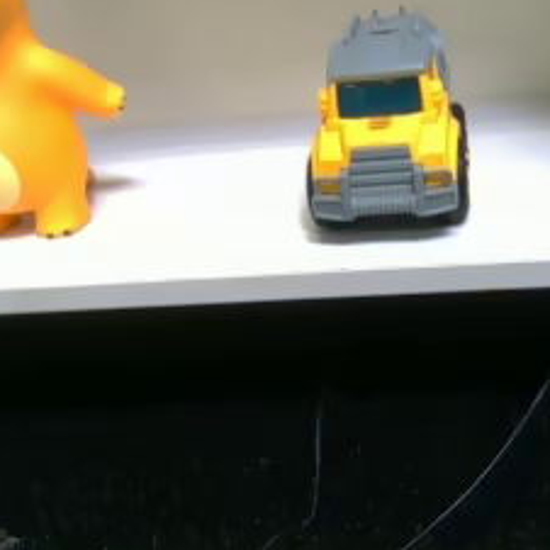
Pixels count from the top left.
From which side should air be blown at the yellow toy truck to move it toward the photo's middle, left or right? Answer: right
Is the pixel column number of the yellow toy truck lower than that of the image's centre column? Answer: no
